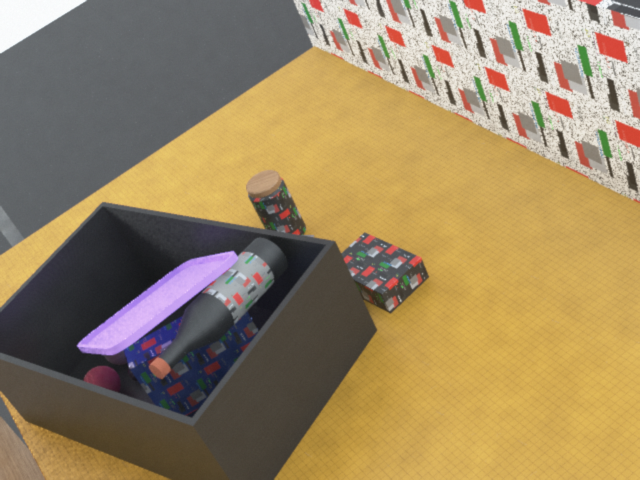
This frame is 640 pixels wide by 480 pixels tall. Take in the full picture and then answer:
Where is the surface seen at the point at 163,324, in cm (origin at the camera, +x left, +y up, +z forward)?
(31.4, -17.0, 208.7)

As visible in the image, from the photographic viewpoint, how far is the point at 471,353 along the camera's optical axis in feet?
5.682

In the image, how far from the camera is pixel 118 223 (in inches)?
82.66

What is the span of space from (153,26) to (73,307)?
3.726 m

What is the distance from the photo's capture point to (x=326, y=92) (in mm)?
2547

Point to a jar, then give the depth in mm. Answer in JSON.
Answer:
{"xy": [274, 203], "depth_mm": 2064}

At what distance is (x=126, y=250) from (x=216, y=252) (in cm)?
28.0

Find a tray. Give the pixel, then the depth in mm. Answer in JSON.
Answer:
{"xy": [156, 303], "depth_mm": 1845}

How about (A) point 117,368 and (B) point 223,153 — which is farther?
(B) point 223,153

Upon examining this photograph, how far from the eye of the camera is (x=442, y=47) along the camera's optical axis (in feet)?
7.000

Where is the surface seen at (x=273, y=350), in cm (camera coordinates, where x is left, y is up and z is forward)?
(7.3, -17.4, 163.8)

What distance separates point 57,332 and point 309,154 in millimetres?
700

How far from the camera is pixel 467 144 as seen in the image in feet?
7.136

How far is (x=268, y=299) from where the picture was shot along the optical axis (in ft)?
6.479

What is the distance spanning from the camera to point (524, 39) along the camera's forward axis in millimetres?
1846

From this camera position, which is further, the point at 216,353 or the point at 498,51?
the point at 498,51

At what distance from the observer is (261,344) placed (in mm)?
1614

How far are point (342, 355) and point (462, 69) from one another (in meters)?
0.688
